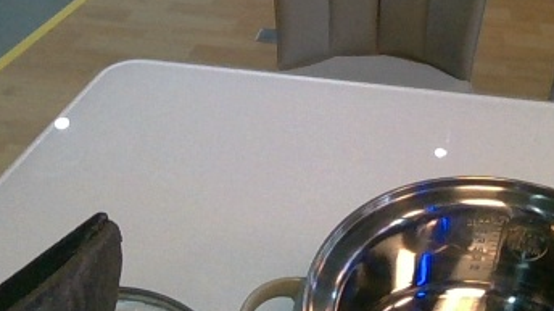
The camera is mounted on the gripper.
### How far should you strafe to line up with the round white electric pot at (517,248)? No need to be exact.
Just about 12 centimeters to the right.

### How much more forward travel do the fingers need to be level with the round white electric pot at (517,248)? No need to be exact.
Looks like 25 centimeters.

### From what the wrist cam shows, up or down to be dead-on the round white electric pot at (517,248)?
Down, toward the round white electric pot at (517,248).

